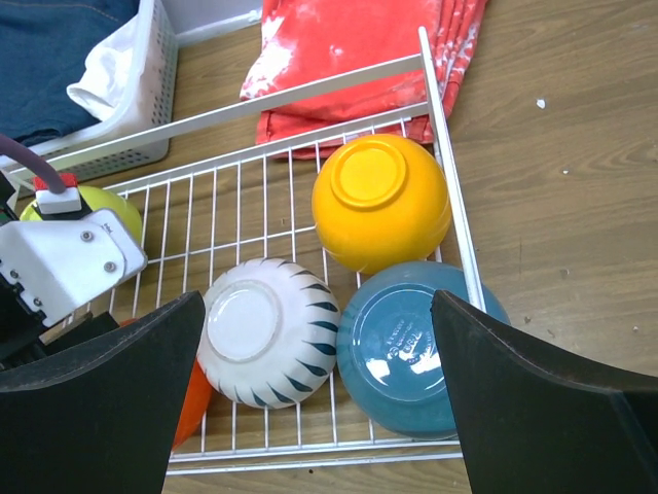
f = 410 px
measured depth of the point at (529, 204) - 340 millimetres
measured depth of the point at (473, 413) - 106 millimetres
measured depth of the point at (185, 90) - 514 millimetres
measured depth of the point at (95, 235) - 217 millimetres
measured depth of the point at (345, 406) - 325 millimetres
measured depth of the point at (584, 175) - 335 millimetres
